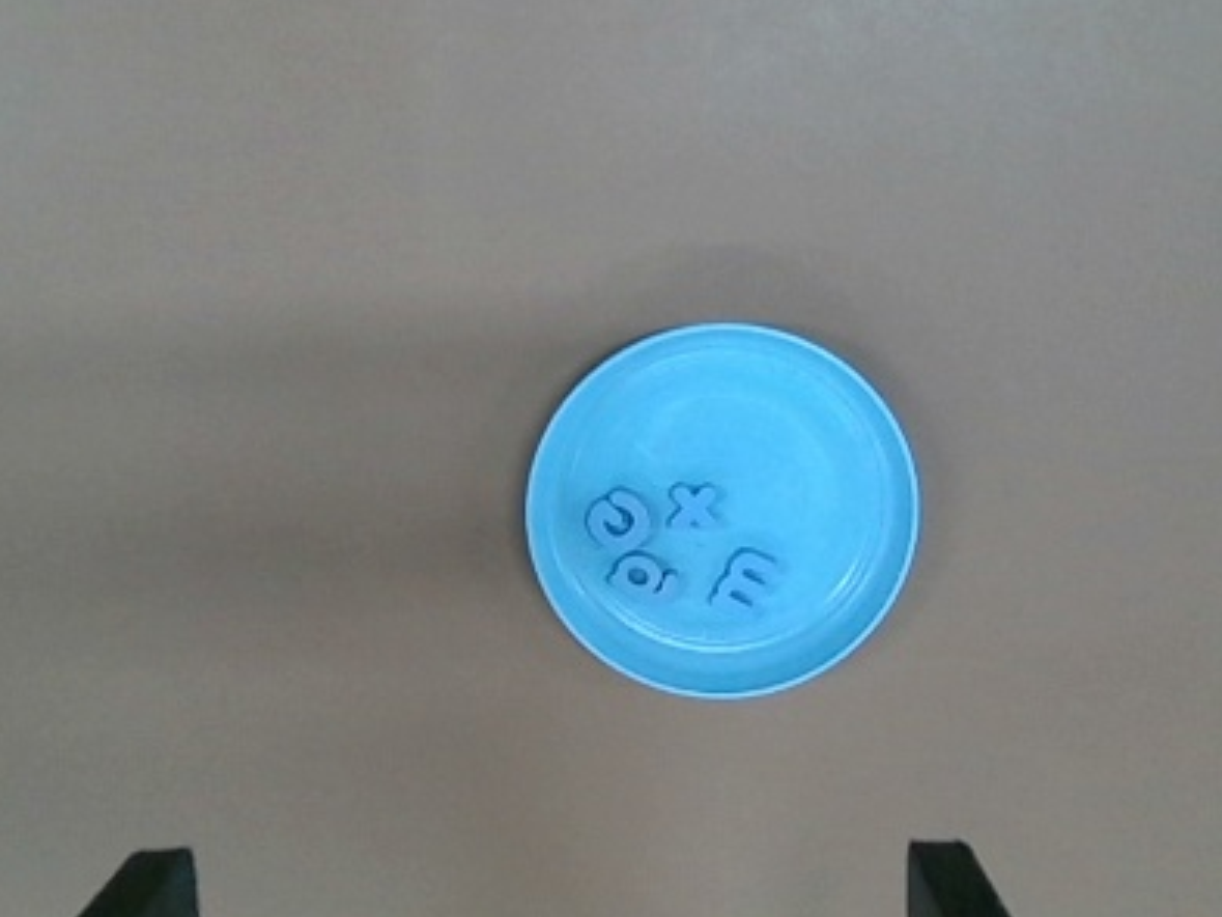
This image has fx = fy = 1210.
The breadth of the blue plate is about 197 mm.
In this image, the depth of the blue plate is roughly 623 mm.
